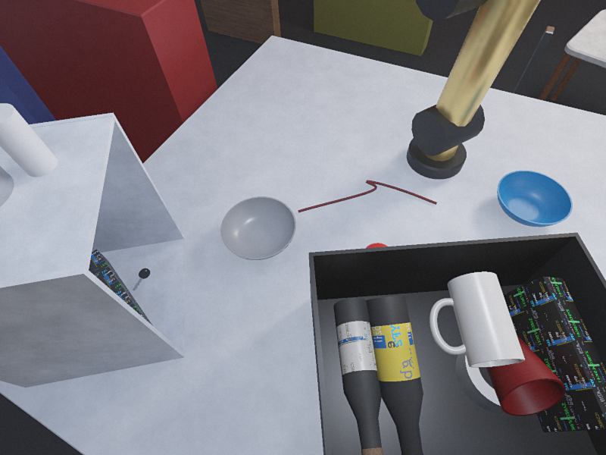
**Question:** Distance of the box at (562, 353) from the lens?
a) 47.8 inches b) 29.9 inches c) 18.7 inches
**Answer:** c

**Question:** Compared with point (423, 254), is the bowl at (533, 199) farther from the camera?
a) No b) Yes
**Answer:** b

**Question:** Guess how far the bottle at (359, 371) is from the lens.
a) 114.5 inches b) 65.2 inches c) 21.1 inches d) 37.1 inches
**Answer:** c

